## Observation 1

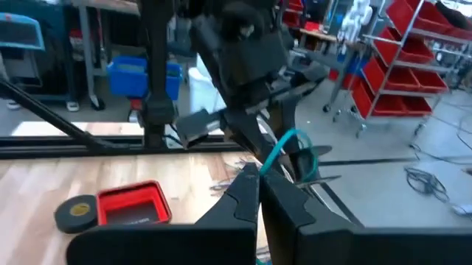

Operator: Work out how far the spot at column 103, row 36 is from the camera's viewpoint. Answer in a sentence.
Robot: From the lens, the spot at column 103, row 36 is about 9.2 feet away.
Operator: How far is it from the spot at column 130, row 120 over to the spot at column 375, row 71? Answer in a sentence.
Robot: The real-world distance between the spot at column 130, row 120 and the spot at column 375, row 71 is approximately 8.8 feet.
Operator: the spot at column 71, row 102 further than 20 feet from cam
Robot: nope
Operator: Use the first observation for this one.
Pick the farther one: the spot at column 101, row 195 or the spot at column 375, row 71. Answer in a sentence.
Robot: Of the spot at column 101, row 195 and the spot at column 375, row 71, the one with the larger depth is the spot at column 375, row 71.
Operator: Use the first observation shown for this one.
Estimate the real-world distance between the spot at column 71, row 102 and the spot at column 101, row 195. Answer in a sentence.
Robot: The distance separating the spot at column 71, row 102 and the spot at column 101, row 195 is roughly 7.1 feet.
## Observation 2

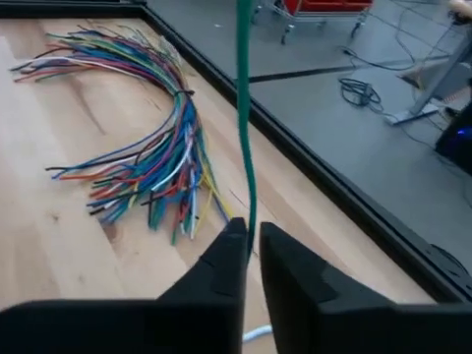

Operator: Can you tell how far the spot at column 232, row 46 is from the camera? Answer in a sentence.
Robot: The image puts the spot at column 232, row 46 at a depth of 8.3 feet.
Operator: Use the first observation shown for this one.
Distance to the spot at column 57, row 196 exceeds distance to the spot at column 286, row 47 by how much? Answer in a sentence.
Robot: Along the optical axis, the spot at column 57, row 196 is offset behind the spot at column 286, row 47 by 0.8 feet.
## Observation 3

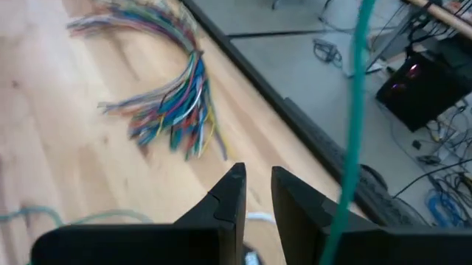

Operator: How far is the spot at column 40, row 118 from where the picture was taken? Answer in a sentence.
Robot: The camera's distance to the spot at column 40, row 118 comes out to 0.9 feet.
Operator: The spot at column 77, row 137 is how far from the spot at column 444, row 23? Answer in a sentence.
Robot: The vector from the spot at column 444, row 23 to the spot at column 77, row 137 has a length of 7.3 feet.
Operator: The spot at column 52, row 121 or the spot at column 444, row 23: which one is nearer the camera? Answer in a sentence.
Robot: Looking at the spot at column 52, row 121 and the spot at column 444, row 23, what sits nearer the lens is the spot at column 52, row 121.
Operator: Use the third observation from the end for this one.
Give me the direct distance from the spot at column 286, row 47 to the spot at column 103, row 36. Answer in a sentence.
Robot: The real-world distance between the spot at column 286, row 47 and the spot at column 103, row 36 is approximately 10.6 feet.
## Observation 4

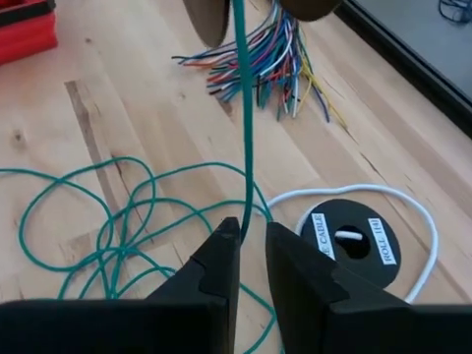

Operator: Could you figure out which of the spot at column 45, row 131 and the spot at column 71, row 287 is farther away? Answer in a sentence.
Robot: In terms of distance to the camera, between the spot at column 45, row 131 and the spot at column 71, row 287 the larger belongs to the spot at column 45, row 131.
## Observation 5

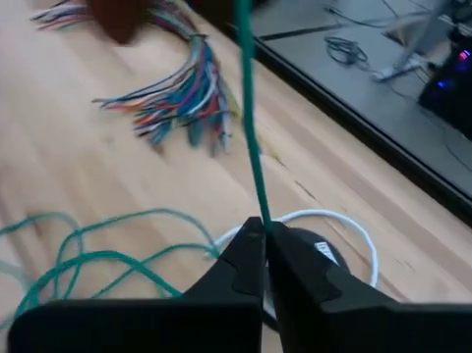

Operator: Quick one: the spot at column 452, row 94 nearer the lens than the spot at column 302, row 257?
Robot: nope
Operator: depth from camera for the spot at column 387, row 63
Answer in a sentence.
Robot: The spot at column 387, row 63 sits 8.3 feet from the camera.
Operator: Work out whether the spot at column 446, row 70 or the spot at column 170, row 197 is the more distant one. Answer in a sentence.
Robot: Of the pair the spot at column 446, row 70 and the spot at column 170, row 197, the one farther out is the spot at column 446, row 70.
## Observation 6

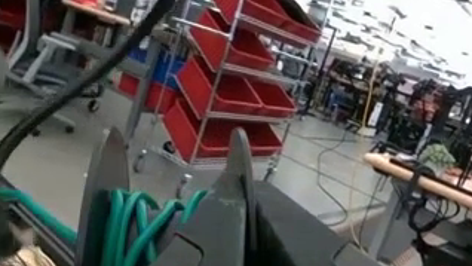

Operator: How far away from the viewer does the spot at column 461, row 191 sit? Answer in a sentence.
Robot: The camera's distance to the spot at column 461, row 191 comes out to 7.0 feet.
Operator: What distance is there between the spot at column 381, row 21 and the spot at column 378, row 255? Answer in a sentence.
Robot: The spot at column 378, row 255 lies at a distance from the spot at column 381, row 21 of about 11.2 feet.
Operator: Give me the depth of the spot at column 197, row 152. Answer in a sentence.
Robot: Looking through the camera, the spot at column 197, row 152 is about 10.5 feet away.
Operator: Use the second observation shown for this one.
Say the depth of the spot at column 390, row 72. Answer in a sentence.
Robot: The depth of the spot at column 390, row 72 is 9.9 feet.
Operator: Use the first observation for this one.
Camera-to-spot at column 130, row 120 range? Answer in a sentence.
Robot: The spot at column 130, row 120 has a depth from the camera of 6.7 feet.
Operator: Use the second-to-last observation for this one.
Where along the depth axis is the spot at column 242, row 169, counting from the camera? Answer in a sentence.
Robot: From the lens, the spot at column 242, row 169 is about 1.0 feet away.
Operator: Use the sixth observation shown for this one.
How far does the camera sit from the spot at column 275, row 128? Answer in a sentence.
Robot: In camera coordinates, the spot at column 275, row 128 has a depth of 13.0 feet.
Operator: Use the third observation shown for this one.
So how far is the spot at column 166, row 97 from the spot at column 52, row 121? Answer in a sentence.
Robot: As the crow flies, the spot at column 166, row 97 to the spot at column 52, row 121 is 0.4 feet.
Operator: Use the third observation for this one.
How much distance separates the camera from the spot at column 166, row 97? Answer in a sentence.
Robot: The scene depth at the spot at column 166, row 97 is 1.1 feet.
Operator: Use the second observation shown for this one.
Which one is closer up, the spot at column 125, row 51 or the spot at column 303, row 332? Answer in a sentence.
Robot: Between the spot at column 125, row 51 and the spot at column 303, row 332, the one more in the foreground is the spot at column 303, row 332.
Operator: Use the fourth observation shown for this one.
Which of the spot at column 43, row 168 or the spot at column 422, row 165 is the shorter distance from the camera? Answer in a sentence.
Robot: For the spot at column 43, row 168 versus the spot at column 422, row 165, closer to the camera is the spot at column 43, row 168.
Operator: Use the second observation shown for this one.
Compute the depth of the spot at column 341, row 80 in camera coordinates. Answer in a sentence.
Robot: The estimated depth of the spot at column 341, row 80 from the camera is 8.5 feet.
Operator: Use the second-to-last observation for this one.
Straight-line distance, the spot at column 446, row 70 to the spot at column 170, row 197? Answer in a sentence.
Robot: Measured in 3D, the distance from the spot at column 446, row 70 to the spot at column 170, row 197 is 8.0 feet.
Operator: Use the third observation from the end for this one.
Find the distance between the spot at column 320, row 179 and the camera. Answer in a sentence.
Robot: The depth of the spot at column 320, row 179 is 0.9 feet.
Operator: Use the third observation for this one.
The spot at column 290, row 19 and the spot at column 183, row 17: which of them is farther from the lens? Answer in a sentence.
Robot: Checking the spot at column 290, row 19 against the spot at column 183, row 17, the farther from the camera turns out to be the spot at column 290, row 19.
